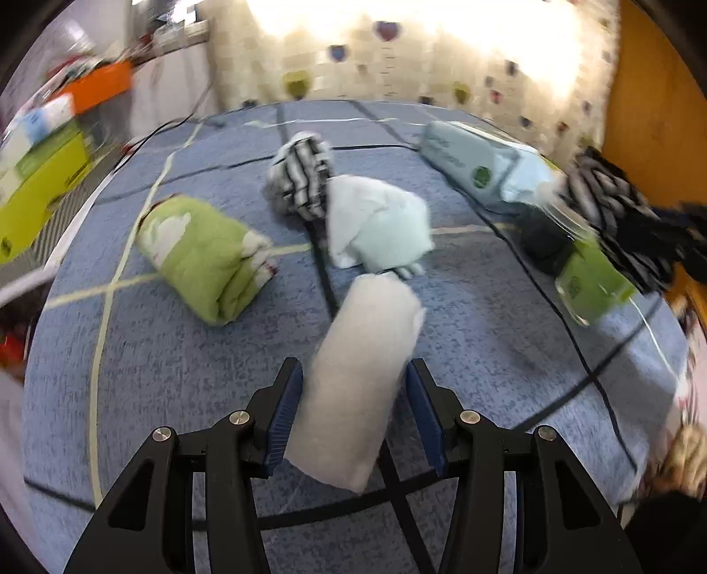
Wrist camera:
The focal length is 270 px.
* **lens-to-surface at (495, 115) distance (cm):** 67.7
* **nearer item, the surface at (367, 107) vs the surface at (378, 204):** surface at (378, 204)
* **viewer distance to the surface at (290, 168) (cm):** 15.4
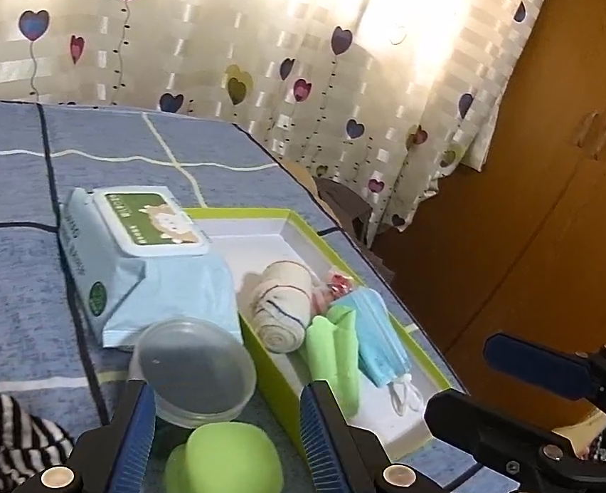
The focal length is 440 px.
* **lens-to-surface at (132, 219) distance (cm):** 28.8
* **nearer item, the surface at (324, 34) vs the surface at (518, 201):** surface at (324, 34)
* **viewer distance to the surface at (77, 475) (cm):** 6.8
